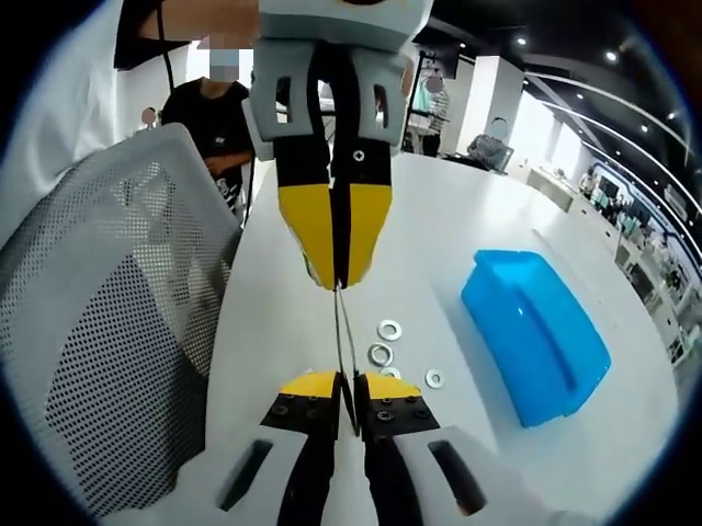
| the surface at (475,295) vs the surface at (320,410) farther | The surface at (475,295). |
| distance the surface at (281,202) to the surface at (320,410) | 79 mm. |
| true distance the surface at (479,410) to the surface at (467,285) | 119 mm. |
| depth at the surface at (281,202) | 84 mm. |
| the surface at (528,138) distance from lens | 3197 mm. |
